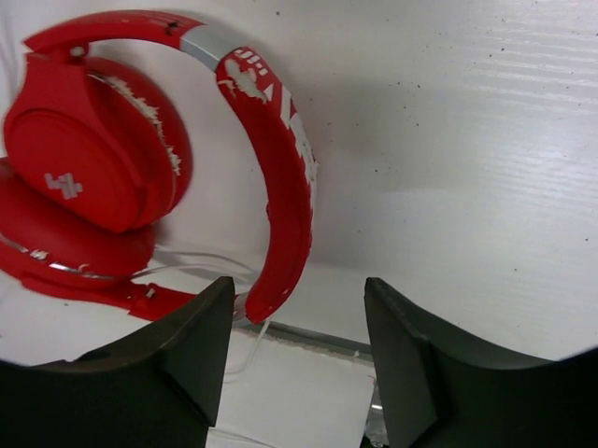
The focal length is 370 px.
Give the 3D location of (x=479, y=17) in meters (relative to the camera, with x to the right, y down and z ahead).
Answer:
(0.062, -0.075, 0.129)

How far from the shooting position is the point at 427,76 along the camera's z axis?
14.5 cm

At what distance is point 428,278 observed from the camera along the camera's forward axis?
20.2 cm

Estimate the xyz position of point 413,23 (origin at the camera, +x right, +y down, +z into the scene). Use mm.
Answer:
(40, -77, 136)

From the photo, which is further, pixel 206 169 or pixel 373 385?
pixel 373 385

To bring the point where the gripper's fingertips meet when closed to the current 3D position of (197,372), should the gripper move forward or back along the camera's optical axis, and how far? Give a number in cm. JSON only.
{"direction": "back", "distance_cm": 5.6}

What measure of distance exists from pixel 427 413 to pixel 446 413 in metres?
0.010

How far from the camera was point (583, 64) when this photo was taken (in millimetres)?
129

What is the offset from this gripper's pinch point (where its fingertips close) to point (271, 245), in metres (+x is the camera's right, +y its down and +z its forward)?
(-0.013, -0.013, 0.023)

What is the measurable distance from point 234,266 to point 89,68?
5.33 inches

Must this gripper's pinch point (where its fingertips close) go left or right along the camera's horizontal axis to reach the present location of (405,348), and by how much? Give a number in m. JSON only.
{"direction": "right", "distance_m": 0.027}

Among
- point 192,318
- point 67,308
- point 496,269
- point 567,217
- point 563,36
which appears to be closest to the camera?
point 192,318

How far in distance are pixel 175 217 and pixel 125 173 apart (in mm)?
69

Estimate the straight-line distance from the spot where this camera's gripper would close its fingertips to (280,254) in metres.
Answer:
0.026

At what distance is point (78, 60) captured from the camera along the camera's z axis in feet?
0.484

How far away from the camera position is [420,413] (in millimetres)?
78

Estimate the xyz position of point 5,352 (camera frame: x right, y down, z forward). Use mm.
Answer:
(-367, 151, 444)

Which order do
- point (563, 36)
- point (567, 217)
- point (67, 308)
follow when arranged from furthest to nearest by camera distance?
1. point (67, 308)
2. point (567, 217)
3. point (563, 36)

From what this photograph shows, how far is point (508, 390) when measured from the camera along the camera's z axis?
0.151 feet

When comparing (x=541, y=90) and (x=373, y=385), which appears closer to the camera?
(x=541, y=90)

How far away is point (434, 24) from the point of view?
0.442 feet

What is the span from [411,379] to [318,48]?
5.11 inches

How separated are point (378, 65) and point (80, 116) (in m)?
0.124

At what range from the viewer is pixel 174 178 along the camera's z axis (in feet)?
0.624

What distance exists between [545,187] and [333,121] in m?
0.096

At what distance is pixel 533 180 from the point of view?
0.156m
